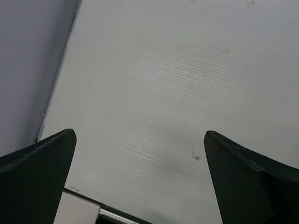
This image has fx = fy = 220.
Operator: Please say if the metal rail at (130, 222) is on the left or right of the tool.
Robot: That's left.
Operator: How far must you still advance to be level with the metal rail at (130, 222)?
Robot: 1.1 centimetres ahead.
